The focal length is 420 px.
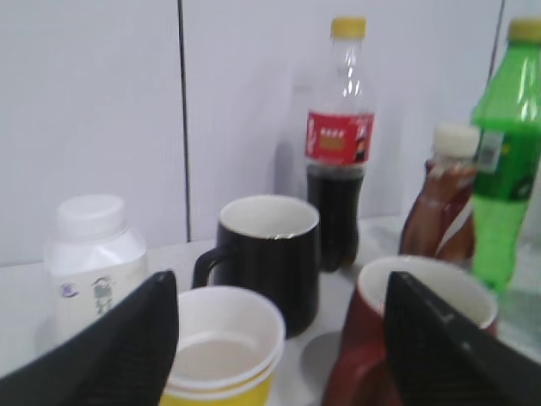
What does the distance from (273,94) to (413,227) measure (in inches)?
8.51

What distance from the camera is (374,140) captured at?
0.529 m

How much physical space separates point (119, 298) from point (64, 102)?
0.226 meters

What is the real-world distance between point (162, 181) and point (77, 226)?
8.17 inches

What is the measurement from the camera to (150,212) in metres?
0.460

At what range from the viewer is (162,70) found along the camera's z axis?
0.413m

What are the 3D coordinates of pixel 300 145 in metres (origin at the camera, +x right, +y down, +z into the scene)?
(0.036, -0.068, 0.496)

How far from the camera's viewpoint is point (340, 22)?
37.0 centimetres

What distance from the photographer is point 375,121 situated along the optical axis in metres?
0.520

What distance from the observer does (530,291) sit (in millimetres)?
414

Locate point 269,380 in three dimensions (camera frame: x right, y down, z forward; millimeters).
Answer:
(0, 85, 207)

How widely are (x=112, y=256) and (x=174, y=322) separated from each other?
164mm

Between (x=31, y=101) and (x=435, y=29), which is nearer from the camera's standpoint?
(x=31, y=101)

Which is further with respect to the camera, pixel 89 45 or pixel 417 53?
pixel 417 53

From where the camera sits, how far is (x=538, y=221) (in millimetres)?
493

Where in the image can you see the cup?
[221,374]

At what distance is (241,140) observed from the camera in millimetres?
468

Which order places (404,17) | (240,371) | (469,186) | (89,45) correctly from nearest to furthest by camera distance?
(240,371) < (469,186) < (89,45) < (404,17)
